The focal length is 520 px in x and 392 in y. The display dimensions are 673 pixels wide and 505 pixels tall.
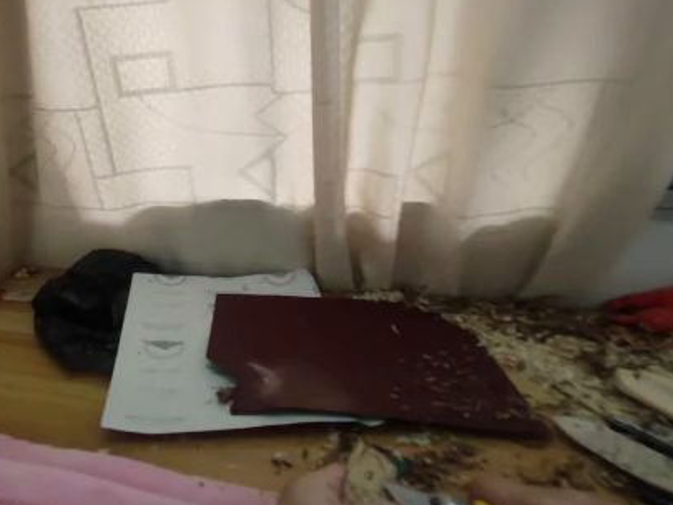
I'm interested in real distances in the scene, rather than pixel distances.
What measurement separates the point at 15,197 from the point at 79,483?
0.468m

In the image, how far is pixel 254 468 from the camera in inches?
17.26

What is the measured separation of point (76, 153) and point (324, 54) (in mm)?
310

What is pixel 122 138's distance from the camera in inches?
21.69

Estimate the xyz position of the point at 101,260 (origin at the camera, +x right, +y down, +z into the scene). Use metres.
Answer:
(-0.308, 0.020, 0.666)

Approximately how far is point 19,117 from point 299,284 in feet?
1.495

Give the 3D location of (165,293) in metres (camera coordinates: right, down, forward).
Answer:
(-0.203, 0.068, 0.627)

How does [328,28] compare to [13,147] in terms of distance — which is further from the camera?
[13,147]

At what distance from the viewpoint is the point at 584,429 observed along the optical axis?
52.0 centimetres

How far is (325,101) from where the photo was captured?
0.486 m

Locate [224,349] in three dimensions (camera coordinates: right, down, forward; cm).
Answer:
(-11.2, 12.8, 54.8)

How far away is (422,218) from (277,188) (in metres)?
0.164

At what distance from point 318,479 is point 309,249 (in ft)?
1.188

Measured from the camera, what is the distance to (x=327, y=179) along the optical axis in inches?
22.16

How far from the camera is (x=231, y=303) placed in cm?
64.1

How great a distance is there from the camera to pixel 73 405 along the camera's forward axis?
1.502 ft

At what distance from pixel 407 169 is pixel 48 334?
45.0cm

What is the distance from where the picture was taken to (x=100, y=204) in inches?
23.96

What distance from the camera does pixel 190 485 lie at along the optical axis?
15.66 inches
